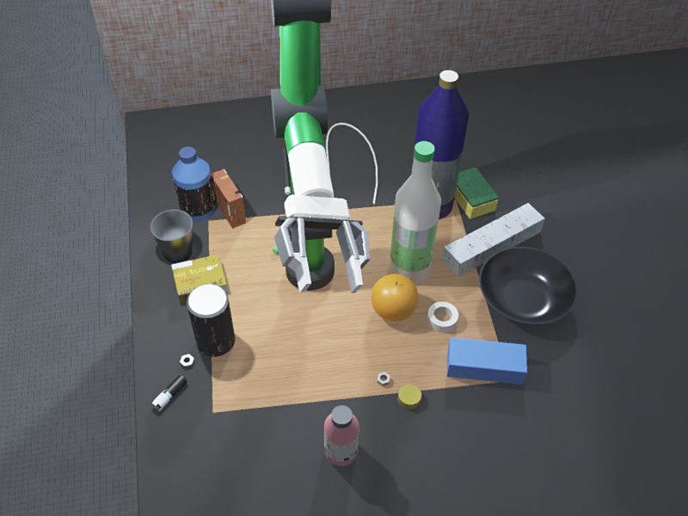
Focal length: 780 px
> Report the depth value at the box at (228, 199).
145 centimetres
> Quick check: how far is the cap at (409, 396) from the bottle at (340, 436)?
17 centimetres
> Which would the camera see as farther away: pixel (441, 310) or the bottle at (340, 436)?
pixel (441, 310)
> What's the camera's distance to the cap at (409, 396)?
126 centimetres
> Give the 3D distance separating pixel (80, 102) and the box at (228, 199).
154 centimetres
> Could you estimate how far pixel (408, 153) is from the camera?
164 centimetres
